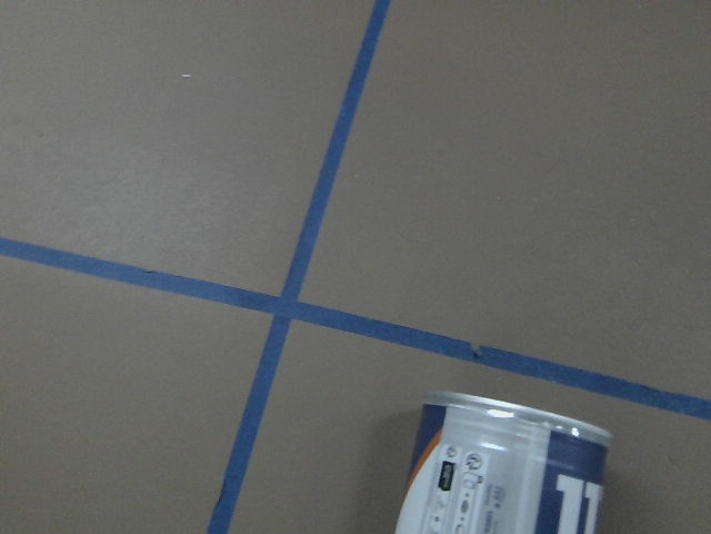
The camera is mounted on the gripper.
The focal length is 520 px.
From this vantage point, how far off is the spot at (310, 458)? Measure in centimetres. 25.6 cm.
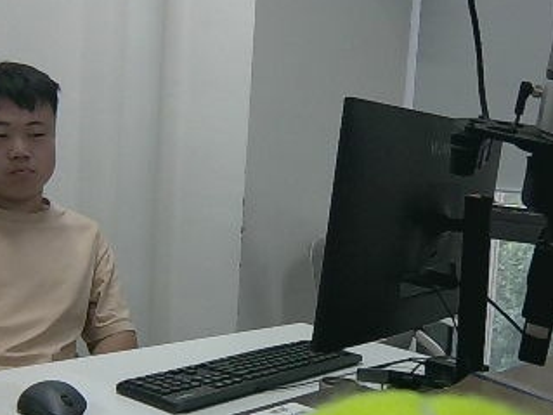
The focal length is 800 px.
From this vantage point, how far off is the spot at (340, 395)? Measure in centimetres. 104.0 cm.
